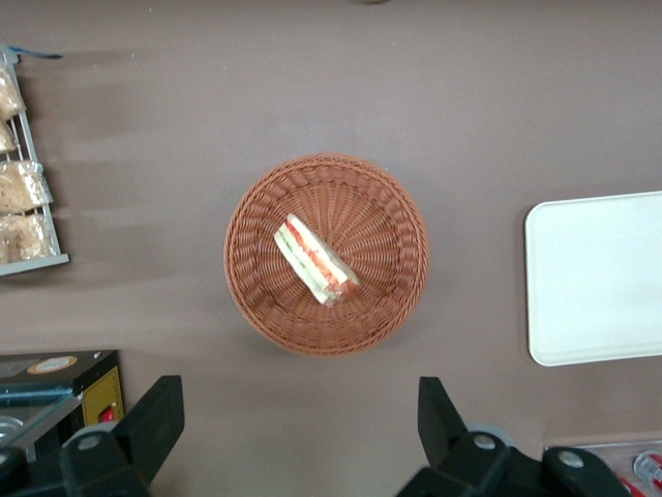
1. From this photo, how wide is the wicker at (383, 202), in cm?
About 29.1 cm.
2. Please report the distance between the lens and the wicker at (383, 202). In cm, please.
About 59.3 cm.
